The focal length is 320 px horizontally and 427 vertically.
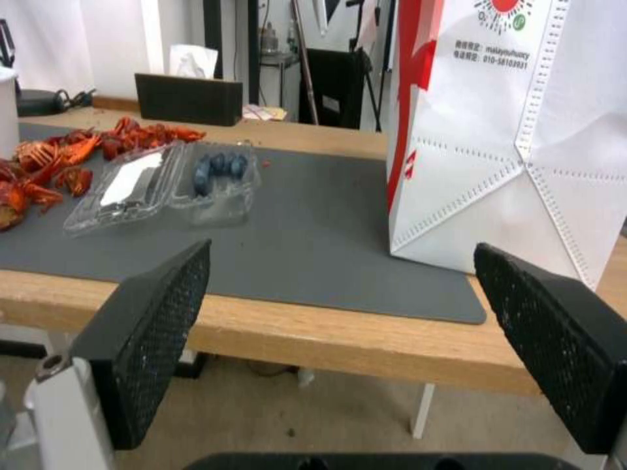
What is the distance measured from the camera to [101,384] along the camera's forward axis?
2.65 inches

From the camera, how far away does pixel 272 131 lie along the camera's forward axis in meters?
0.761

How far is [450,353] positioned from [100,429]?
0.230 meters

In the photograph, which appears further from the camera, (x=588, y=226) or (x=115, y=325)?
(x=588, y=226)

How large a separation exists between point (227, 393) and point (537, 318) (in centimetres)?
121.5

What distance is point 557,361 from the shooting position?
81mm

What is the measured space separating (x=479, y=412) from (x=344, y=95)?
207.7 centimetres

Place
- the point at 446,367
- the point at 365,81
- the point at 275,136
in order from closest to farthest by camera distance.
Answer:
the point at 446,367, the point at 275,136, the point at 365,81

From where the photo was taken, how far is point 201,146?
609mm

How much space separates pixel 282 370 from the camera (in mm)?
1265

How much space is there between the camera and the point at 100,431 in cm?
6.1

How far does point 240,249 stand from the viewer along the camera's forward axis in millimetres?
330

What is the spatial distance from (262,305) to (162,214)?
0.187 metres

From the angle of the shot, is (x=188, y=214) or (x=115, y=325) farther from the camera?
(x=188, y=214)

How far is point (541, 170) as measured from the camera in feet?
0.891

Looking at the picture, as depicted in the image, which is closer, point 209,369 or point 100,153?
point 100,153

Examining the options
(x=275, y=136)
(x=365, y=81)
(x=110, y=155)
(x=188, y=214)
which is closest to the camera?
(x=188, y=214)

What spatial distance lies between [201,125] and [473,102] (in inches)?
25.23

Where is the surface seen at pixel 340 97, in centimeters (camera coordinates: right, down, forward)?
(20.7, -90.2, 271.1)

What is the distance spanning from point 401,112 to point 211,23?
0.776 metres

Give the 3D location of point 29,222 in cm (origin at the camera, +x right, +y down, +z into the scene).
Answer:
(-31.2, -1.3, 33.8)

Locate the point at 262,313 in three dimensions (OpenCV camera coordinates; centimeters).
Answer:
(-4.4, 4.6, 25.9)

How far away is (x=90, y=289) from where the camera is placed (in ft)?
0.871
